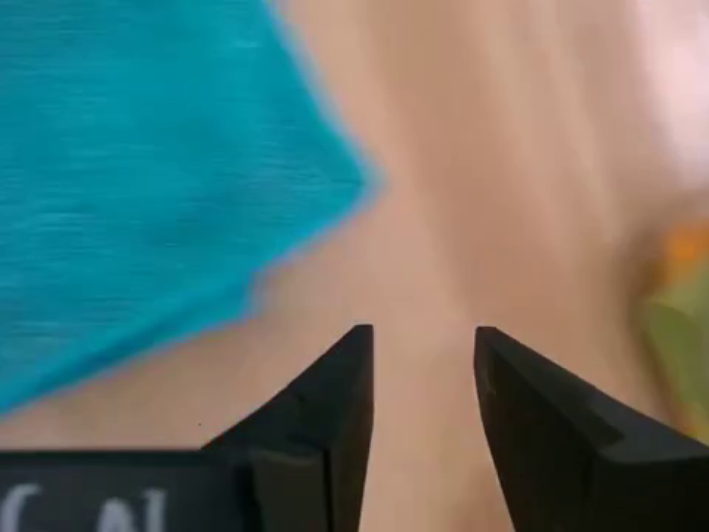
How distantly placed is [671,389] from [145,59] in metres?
0.265

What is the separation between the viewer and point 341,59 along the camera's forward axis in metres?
0.175

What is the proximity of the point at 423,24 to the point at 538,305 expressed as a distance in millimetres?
124

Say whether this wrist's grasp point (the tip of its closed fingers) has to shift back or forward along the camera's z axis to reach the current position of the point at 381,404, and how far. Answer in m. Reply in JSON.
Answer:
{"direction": "forward", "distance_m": 0.072}

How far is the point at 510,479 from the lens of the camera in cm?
8.6

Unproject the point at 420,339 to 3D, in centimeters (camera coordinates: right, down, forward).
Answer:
(2.6, 2.8, 18.5)

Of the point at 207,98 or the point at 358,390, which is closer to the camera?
the point at 358,390

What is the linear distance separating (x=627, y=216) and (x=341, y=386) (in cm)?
19.8

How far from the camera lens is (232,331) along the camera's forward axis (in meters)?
0.164

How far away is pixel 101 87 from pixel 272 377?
0.348 feet

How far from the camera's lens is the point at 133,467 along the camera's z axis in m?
0.035

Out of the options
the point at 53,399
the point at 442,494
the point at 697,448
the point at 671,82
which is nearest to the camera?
the point at 697,448

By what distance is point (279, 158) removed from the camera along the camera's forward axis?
0.167 meters

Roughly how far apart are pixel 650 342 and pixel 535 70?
0.139m

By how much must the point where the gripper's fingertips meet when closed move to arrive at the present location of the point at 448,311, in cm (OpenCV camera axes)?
(1.9, 0.0, 8.0)

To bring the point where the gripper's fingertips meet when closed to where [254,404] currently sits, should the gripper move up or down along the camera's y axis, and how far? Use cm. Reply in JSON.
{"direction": "down", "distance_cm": 2.9}

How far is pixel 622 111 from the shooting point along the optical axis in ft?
0.710

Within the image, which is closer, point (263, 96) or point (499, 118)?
point (263, 96)

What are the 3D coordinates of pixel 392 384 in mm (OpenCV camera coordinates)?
(15, 45, 181)

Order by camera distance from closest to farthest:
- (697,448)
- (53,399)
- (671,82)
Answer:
(697,448), (53,399), (671,82)

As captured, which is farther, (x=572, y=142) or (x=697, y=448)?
(x=572, y=142)

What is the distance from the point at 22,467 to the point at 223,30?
15.7 cm

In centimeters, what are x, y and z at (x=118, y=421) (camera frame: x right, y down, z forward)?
(-7.3, 4.8, 15.4)

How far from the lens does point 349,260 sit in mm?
176

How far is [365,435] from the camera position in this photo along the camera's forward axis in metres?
0.084

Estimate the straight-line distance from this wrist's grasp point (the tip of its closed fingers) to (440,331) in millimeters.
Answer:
81

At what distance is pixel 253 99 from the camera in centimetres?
16.4
